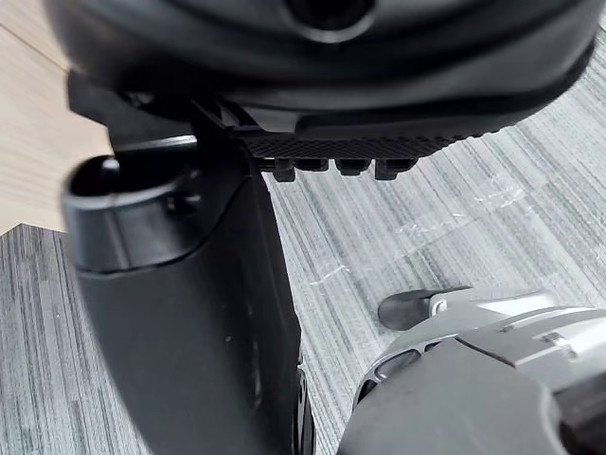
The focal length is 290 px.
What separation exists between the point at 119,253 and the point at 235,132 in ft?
0.108

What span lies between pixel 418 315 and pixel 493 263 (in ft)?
0.567

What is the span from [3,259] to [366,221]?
113.7 centimetres

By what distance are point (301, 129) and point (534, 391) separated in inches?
4.83

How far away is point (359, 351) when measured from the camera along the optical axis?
22.00 inches

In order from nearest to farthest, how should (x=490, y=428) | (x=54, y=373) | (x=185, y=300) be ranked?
(x=185, y=300)
(x=490, y=428)
(x=54, y=373)

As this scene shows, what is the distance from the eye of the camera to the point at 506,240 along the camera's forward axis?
21.07 inches

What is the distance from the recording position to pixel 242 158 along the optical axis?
6.3 centimetres

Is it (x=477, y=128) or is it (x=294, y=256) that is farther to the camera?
(x=294, y=256)

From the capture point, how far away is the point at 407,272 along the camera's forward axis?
56.5 cm

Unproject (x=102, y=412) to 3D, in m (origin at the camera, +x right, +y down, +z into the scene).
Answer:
(-0.489, 0.428, 0.670)

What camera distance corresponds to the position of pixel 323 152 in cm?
8.1

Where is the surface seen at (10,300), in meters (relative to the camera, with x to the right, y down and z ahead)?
(-0.892, 0.200, 0.832)

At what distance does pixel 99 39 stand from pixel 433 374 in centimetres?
16.7

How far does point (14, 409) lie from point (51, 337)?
22.4 centimetres

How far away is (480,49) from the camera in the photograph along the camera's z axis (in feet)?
0.154

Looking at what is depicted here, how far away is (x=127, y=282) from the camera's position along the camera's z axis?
0.178ft

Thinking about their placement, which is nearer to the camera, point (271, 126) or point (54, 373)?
point (271, 126)

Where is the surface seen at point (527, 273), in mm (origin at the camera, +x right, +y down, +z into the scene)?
(400, 73, 515)

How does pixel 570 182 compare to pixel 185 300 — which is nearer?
pixel 185 300

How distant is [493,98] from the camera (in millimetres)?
55

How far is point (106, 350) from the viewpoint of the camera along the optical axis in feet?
0.202

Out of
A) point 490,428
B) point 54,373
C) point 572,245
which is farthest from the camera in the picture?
point 54,373
